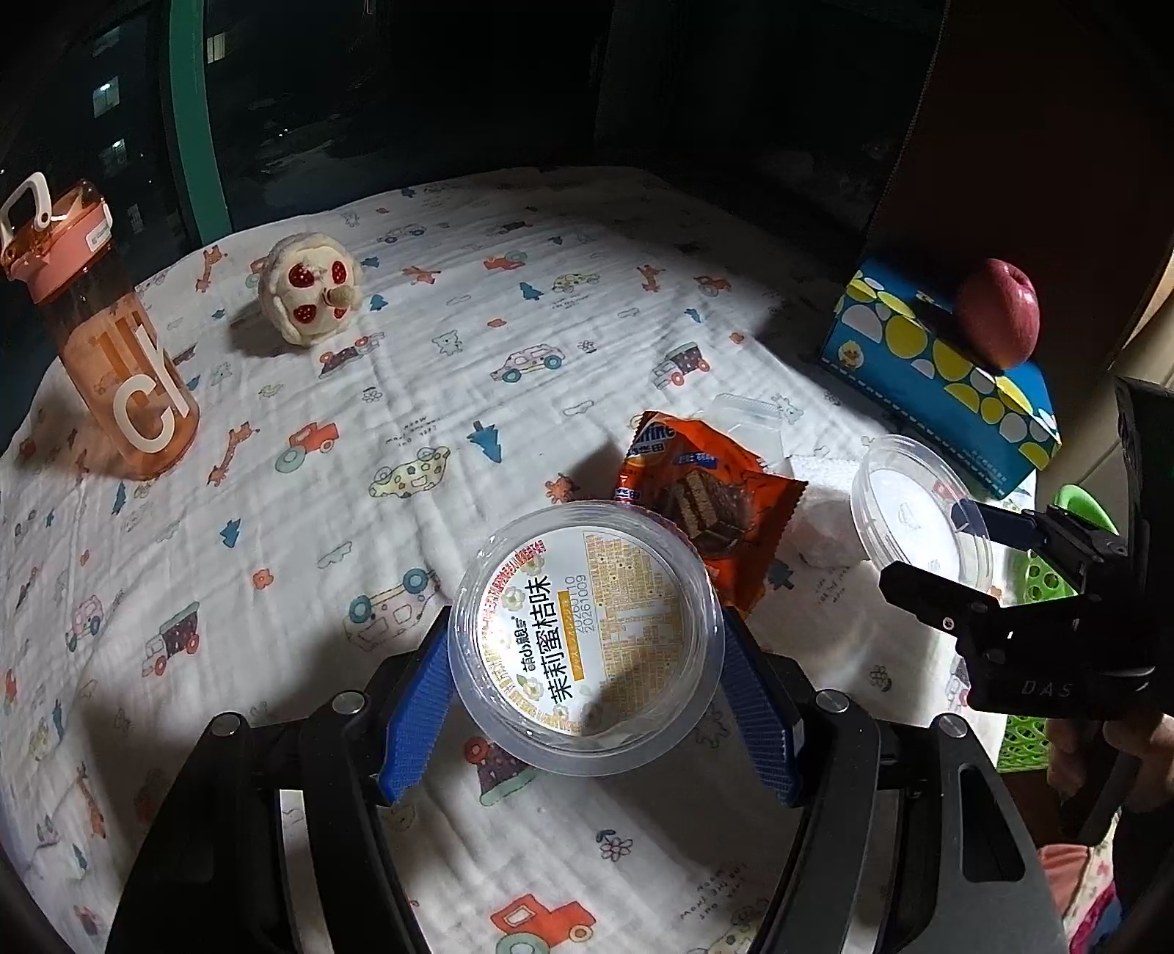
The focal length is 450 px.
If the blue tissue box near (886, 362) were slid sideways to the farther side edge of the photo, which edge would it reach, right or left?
Left.
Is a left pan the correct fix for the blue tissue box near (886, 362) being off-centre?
No.
